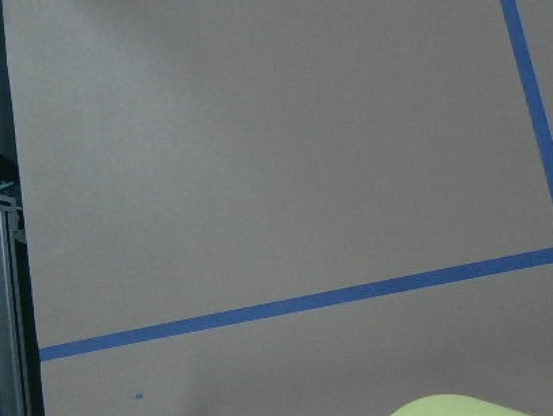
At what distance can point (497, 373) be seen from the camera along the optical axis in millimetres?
399

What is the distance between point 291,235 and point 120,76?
193 millimetres

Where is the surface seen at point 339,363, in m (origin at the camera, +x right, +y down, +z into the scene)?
(0.043, 0.107, 0.431)

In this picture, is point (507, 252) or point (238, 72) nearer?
point (507, 252)

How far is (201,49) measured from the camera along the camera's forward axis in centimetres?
49.8

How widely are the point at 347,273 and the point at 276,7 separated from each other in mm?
210

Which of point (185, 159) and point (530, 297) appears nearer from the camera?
point (530, 297)

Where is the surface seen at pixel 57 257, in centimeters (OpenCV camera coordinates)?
(-17.0, 3.9, 50.6)

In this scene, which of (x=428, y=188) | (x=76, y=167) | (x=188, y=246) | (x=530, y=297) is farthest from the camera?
(x=76, y=167)

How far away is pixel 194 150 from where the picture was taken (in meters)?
0.486

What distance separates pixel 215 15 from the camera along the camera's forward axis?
19.63 inches

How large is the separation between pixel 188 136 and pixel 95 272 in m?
0.126

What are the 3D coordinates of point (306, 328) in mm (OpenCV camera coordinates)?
(21, 84, 441)

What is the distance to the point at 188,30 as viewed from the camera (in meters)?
0.504

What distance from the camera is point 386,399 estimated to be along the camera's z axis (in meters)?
0.419

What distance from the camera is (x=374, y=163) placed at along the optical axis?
444 mm

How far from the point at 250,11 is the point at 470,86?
7.00 inches

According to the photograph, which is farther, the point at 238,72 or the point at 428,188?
the point at 238,72

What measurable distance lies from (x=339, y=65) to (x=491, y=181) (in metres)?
0.139

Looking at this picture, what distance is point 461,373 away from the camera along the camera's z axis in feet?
1.333

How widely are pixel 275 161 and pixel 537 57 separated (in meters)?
0.197

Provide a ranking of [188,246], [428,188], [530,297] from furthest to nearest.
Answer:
1. [188,246]
2. [428,188]
3. [530,297]

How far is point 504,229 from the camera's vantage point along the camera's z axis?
16.22 inches
